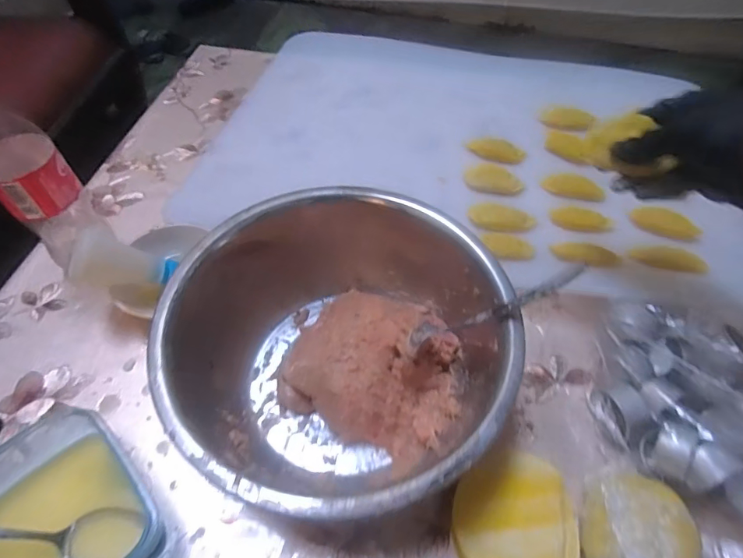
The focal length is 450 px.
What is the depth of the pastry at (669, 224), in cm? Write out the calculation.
Endpoints: (629, 213), (701, 233)
Physical size: about 8.1 cm
Apparent size = sqrt((701 - 629)^2 + (233 - 213)^2) = 75 px
Depth = focal length * physical size / apparent size = 450 * 8.1 / 75 = 48.6 cm
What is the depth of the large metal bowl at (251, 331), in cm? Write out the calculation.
Endpoints: (147, 352), (526, 352)
Physical size: about 30.1 cm
Apparent size = 526 - 147 = 379 px
Depth = focal length * physical size / apparent size = 450 * 30.1 / 379 = 35.7 cm
